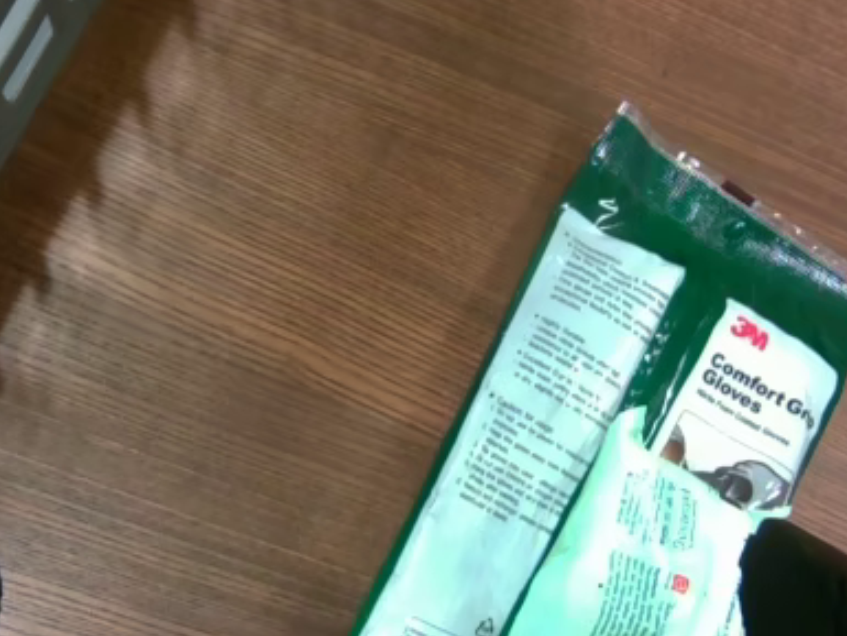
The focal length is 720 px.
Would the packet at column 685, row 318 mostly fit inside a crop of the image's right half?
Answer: Yes
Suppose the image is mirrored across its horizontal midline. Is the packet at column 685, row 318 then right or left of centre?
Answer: Right
